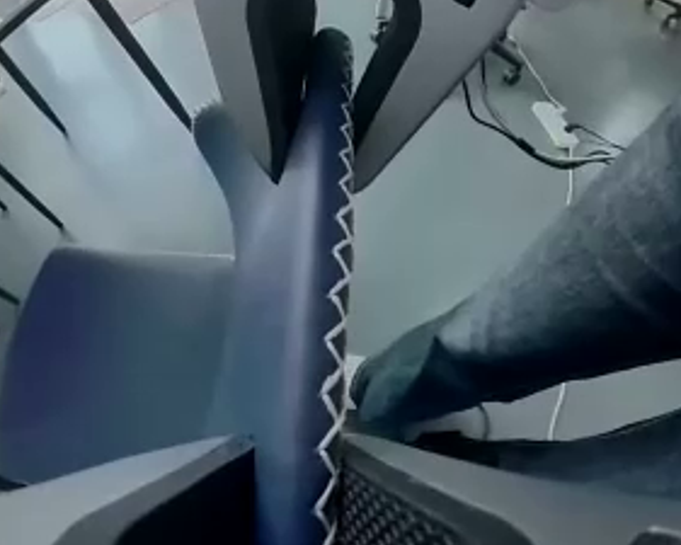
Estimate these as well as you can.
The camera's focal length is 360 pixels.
Please tell me the depth of the surface at (592, 144) as seen from the camera. Roughly is fine. Roughly 134 cm.
How far do you reckon the surface at (592, 144) is from the surface at (410, 248)? Roughly is fine. Just about 96 cm.
I need to know which of the surface at (410, 248) and the surface at (498, 59) is farther from the camera. The surface at (498, 59), by depth.
Is distance camera to the surface at (447, 64) smaller than 5 cm? nope
What is the depth value of the surface at (546, 175)? Roughly is fine. About 127 cm.
